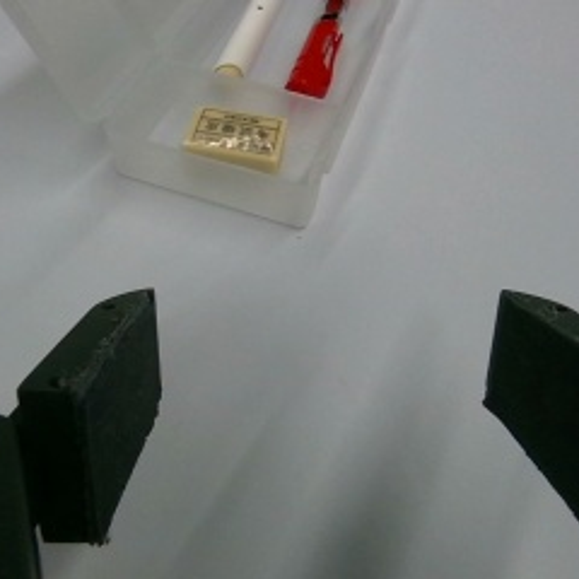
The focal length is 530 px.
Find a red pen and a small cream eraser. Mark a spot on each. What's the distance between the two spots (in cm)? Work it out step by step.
Red pen: at (310, 78), depth: about 20.4 cm
Small cream eraser: at (235, 138), depth: about 17.5 cm
Offset in the image plane: about 4.2 cm
Depth offset = 20.4 - 17.5 = 2.9 cm
Straight-line distance = sqrt(offset in the image plane^2 + depth offset^2) = sqrt(4.2^2 + 2.9^2) = 5.1 cm
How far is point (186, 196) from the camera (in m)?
0.179
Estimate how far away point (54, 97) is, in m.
0.204
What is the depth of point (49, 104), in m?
0.201
